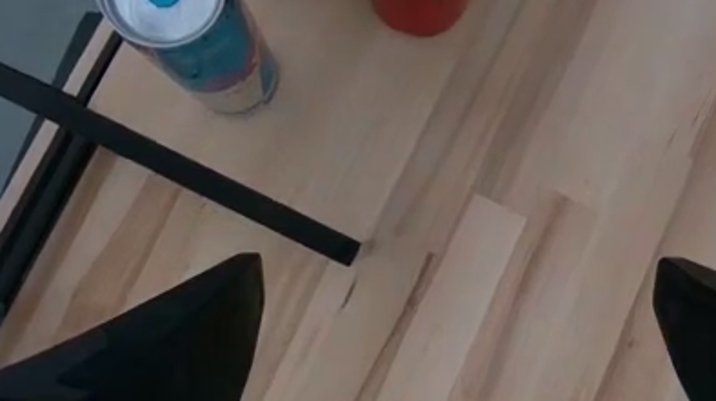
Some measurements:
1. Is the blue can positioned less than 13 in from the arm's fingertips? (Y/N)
Y
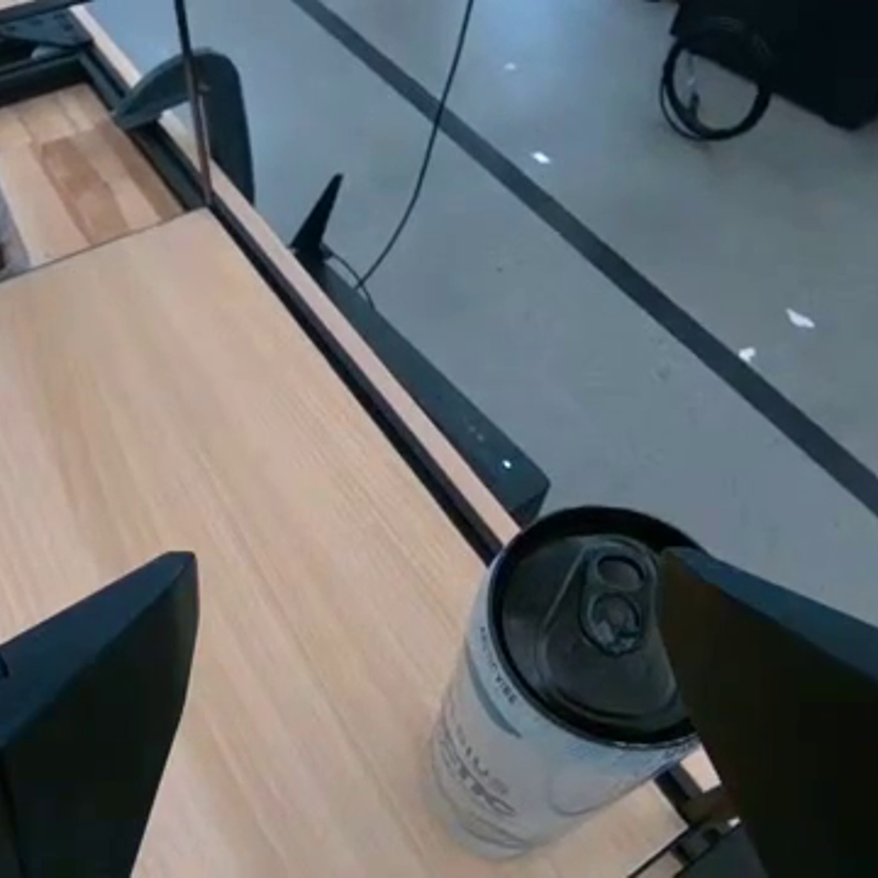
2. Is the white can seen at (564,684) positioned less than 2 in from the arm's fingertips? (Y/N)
N
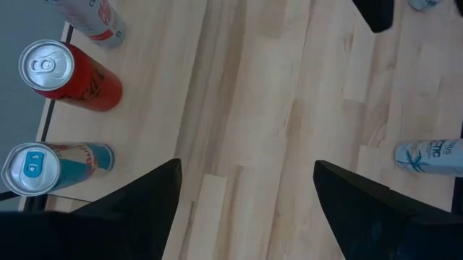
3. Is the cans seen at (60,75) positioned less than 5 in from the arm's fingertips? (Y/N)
N
